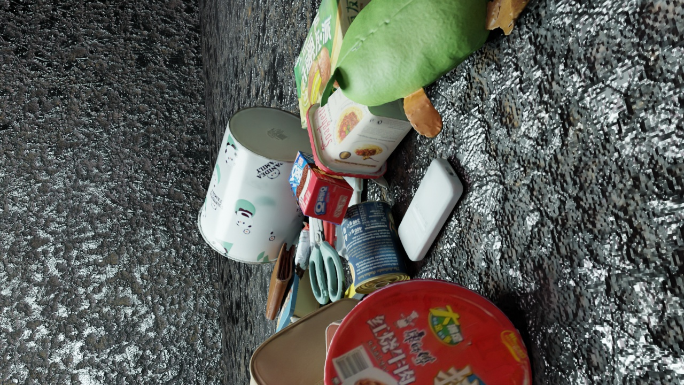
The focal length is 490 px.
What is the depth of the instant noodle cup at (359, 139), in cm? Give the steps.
Edges: (307, 127), (411, 127)
Real size ≈ 14.0 cm
Apparent size = 411 - 307 = 104 px
Depth = focal length * real size / apparent size = 490 * 14.0 / 104 = 66.0 cm
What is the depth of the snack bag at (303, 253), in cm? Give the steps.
Edges: (307, 222), (299, 277)
Real size ≈ 10.1 cm
Apparent size = sqrt((307 - 299)^2 + (277 - 222)^2) = 56 px
Depth = focal length * real size / apparent size = 490 * 10.1 / 56 = 88.4 cm
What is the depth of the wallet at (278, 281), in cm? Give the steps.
Edges: (292, 245), (268, 319)
Real size ≈ 15.3 cm
Apparent size = sqrt((292 - 268)^2 + (319 - 245)^2) = 78 px
Depth = focal length * real size / apparent size = 490 * 15.3 / 78 = 96.1 cm
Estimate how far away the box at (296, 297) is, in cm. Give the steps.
Edges: (298, 271), (276, 332)
Real size ≈ 12.4 cm
Apparent size = sqrt((298 - 276)^2 + (332 - 271)^2) = 65 px
Depth = focal length * real size / apparent size = 490 * 12.4 / 65 = 93.5 cm
